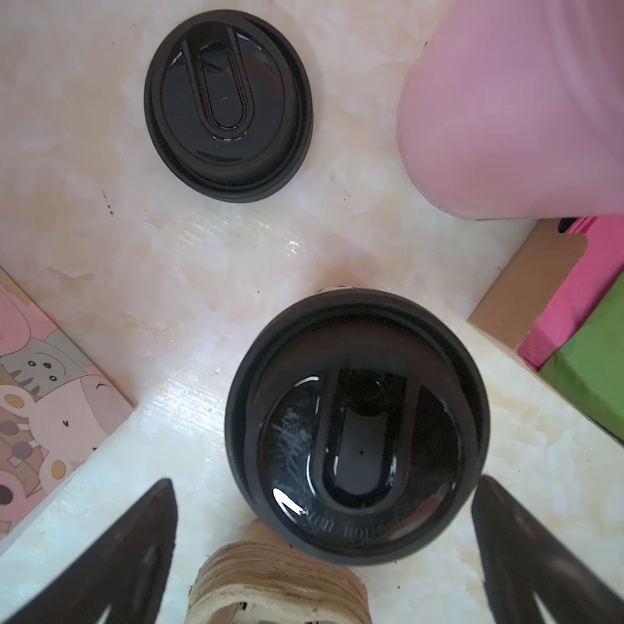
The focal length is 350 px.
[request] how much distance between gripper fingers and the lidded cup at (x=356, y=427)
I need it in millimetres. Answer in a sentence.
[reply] Right now, the lidded cup at (x=356, y=427) is 20mm from the gripper tips.
